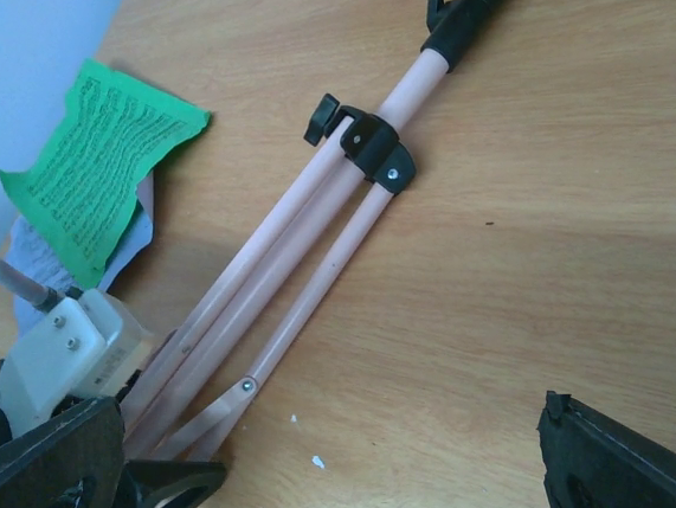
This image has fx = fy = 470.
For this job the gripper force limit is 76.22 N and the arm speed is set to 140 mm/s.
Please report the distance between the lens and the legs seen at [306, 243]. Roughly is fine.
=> Approximately 11 in.
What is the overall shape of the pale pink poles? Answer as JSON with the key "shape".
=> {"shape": "long and thin"}
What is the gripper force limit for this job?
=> 76.22 N
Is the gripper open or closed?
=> It is open
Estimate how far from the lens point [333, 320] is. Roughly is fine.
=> Approximately 11 in.
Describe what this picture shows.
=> A folded pale pink stand with black fittings lies on a wooden surface, near a white box and a green sheet covered in dark writing, with black gripper fingers at the bottom corners.
